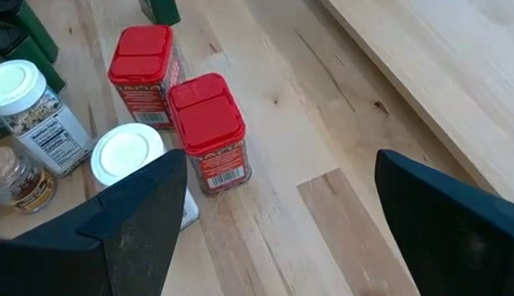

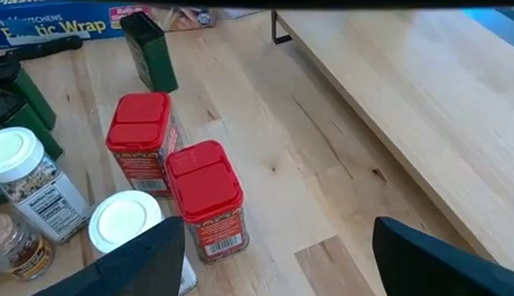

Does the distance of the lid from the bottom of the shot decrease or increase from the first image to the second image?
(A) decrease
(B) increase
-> (A) decrease
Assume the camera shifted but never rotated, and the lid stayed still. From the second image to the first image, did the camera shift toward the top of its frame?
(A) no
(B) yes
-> (A) no
